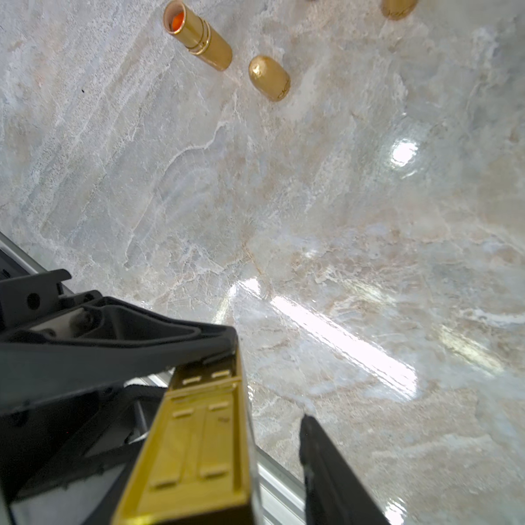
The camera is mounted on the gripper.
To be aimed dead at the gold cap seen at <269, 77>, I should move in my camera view up.
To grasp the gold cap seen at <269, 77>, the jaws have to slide right.
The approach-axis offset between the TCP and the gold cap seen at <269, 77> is 14.6 centimetres.
